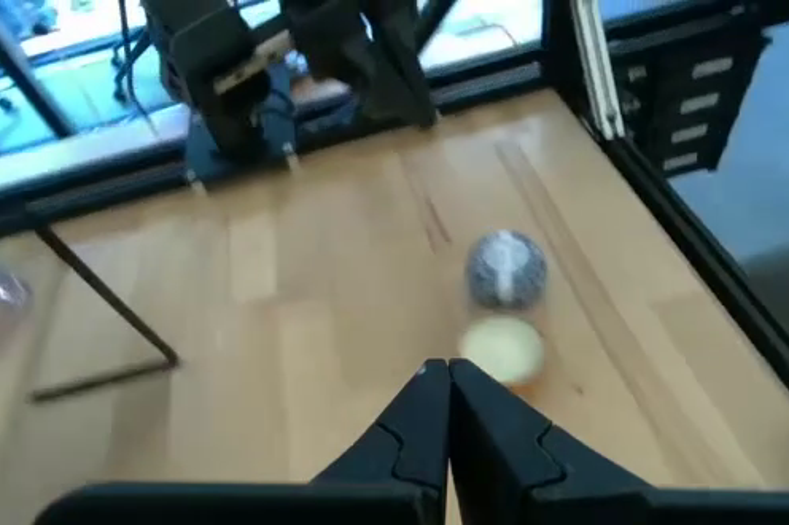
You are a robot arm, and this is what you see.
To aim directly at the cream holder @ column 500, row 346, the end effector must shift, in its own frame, down.
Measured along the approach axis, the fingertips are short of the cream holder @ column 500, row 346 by 22 cm.
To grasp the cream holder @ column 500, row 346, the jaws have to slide right.
